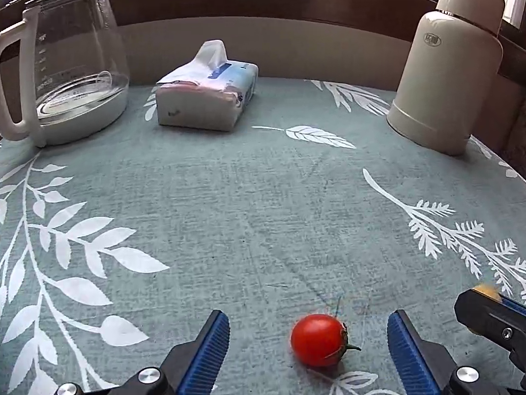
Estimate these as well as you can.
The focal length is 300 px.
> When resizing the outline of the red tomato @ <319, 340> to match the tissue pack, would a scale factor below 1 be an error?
yes
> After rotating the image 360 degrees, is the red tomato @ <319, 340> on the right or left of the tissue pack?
right
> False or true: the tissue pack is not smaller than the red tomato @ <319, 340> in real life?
true
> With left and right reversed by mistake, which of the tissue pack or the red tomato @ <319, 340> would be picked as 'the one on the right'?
the tissue pack
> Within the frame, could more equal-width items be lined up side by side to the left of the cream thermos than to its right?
yes
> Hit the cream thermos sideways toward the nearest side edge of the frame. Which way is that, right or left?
right
